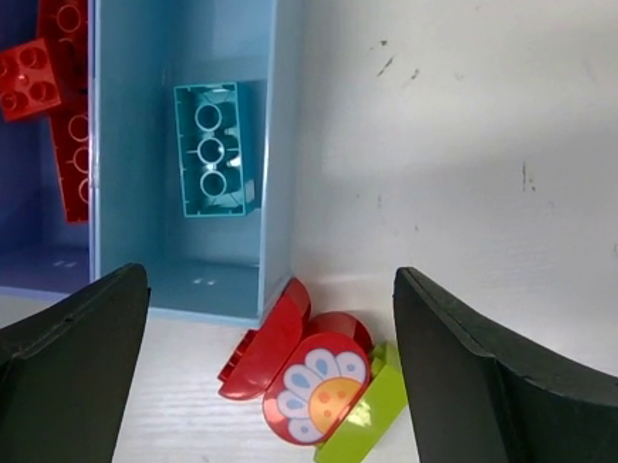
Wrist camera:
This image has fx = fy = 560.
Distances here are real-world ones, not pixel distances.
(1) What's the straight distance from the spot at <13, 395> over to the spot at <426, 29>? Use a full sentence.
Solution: The distance separating the spot at <13, 395> and the spot at <426, 29> is roughly 0.242 metres.
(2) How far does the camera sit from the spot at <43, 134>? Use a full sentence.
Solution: The range from the camera to the spot at <43, 134> is 0.293 metres.
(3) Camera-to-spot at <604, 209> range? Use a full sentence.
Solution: Seen from the camera, the spot at <604, 209> lies at a depth of 0.267 metres.
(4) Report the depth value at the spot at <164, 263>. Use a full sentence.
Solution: The z-distance from the camera to the spot at <164, 263> is 0.289 metres.
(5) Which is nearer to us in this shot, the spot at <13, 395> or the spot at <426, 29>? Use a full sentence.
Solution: Of the spot at <13, 395> and the spot at <426, 29>, the camera is closer to the spot at <13, 395>.
